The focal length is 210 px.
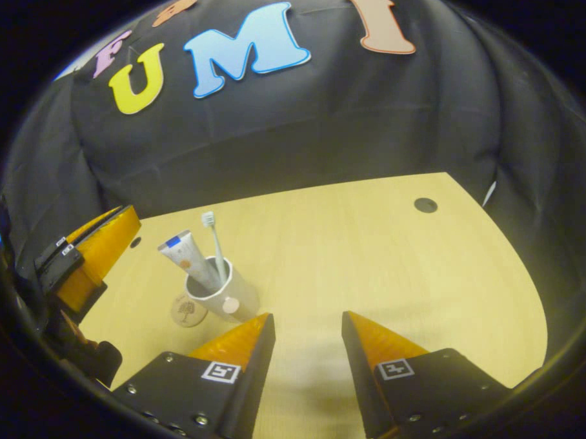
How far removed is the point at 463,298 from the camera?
0.690 ft

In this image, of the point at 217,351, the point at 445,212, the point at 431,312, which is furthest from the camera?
the point at 445,212

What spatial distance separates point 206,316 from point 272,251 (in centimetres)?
19.0

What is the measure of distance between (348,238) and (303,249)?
8.8cm

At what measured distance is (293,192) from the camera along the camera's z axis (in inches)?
22.23

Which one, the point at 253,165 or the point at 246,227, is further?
the point at 253,165

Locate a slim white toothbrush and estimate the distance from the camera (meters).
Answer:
[220,263], 0.263 meters

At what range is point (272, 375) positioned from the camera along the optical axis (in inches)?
8.00

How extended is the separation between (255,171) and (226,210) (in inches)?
6.12

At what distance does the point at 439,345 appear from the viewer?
17.2 centimetres

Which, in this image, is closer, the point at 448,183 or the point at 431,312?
the point at 431,312

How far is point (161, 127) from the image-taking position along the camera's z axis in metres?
0.53

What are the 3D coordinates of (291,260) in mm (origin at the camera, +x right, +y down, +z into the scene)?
(-3, 84, 370)

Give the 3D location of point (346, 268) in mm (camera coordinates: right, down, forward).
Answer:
(89, 92, 326)

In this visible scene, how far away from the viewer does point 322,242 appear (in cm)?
38.7

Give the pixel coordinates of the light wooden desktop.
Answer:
(357, 245)

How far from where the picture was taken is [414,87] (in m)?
0.36

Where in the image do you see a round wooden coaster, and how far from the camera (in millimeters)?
(188,310), 316 millimeters

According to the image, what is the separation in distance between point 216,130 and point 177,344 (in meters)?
0.61

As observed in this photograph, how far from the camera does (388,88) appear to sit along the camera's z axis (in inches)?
15.17
